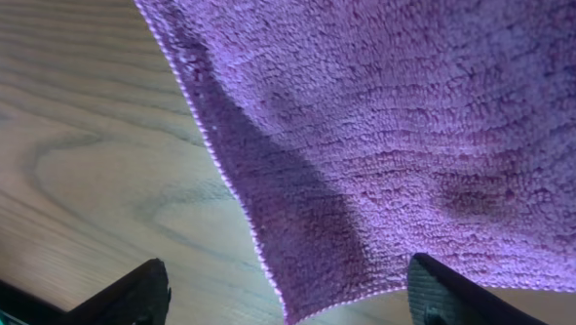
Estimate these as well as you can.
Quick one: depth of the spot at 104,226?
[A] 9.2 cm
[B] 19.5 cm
[B] 19.5 cm
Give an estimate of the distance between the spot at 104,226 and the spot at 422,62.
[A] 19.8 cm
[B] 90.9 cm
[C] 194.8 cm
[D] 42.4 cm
[A] 19.8 cm
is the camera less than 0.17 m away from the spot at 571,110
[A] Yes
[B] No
[A] Yes
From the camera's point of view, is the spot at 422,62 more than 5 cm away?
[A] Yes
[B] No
[A] Yes
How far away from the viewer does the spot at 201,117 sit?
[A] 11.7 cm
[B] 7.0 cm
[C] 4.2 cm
[A] 11.7 cm
